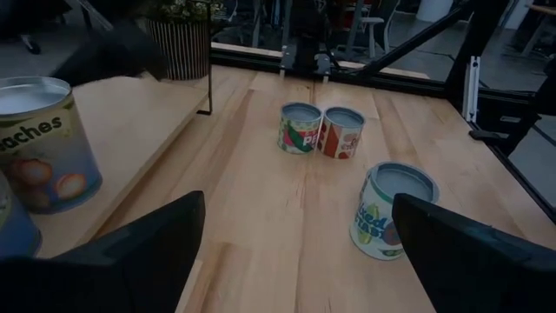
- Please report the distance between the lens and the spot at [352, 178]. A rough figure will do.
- 40 centimeters
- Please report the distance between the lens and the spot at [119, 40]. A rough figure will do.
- 23 centimeters
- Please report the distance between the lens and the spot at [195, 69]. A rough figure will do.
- 60 centimeters
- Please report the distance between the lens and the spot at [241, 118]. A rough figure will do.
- 51 centimeters
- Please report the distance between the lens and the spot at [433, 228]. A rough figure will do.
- 8 centimeters
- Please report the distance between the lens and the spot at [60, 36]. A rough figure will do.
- 325 centimeters
